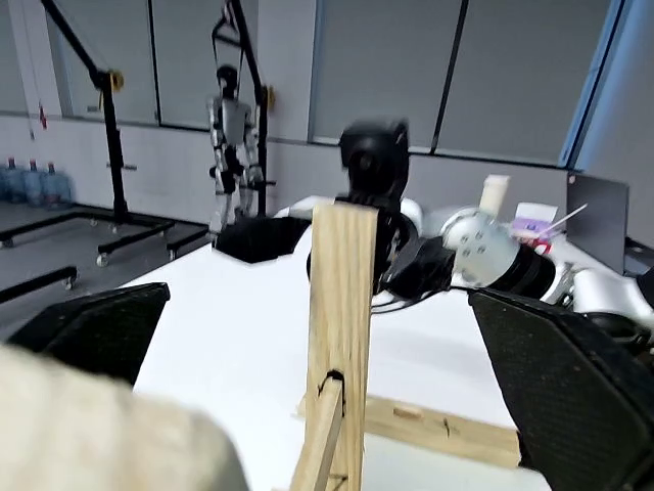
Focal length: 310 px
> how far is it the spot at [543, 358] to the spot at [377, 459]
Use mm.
around 278 mm
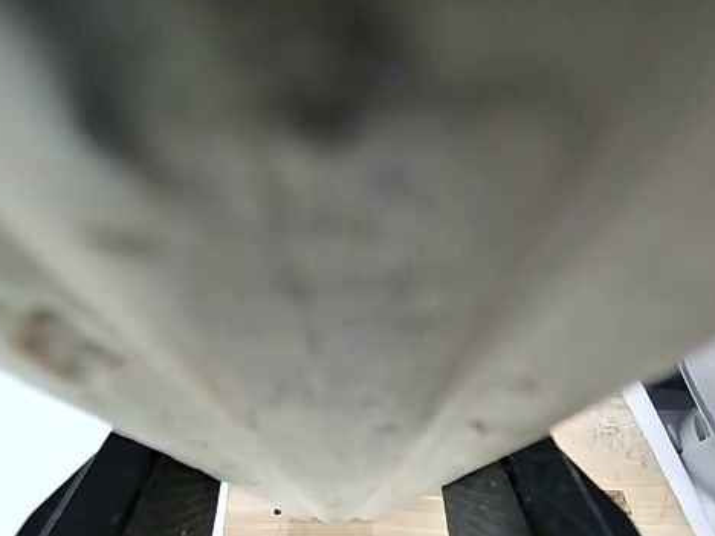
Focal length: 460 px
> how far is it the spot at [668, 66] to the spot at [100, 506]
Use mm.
around 72 mm
